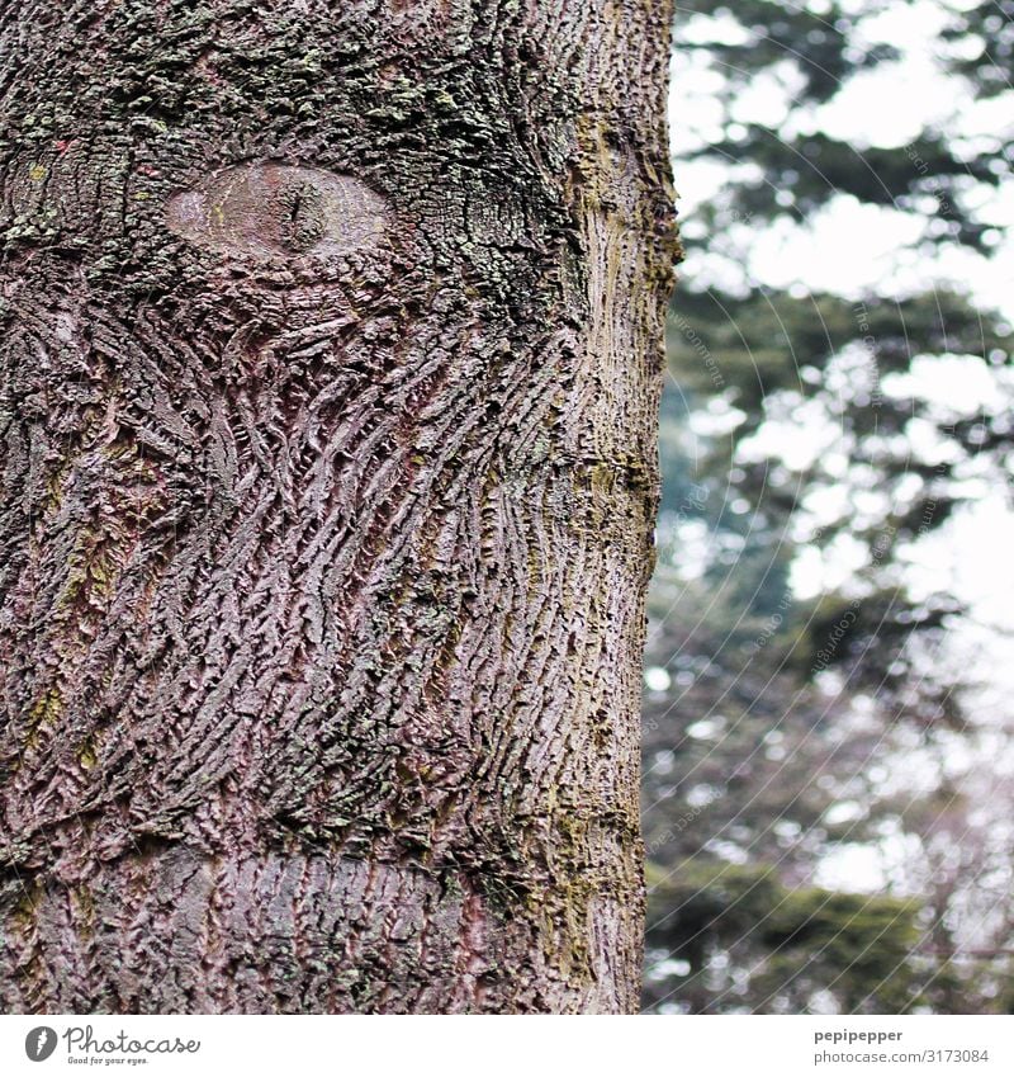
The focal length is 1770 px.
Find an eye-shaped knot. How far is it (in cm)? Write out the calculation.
Location: (278, 212)
Opposite edges: (166, 209), (384, 215)
Size in pixels = √((384 - 166)² + (215 - 209)²) = 218 px
Actual size ≈ 12.0 cm
Depth = focal length · actual size / size in pixels = 1770 · 12.0 / 218 = 97.4 cm
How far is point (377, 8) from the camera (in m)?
0.996
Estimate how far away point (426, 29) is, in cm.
100.3
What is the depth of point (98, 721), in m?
0.908
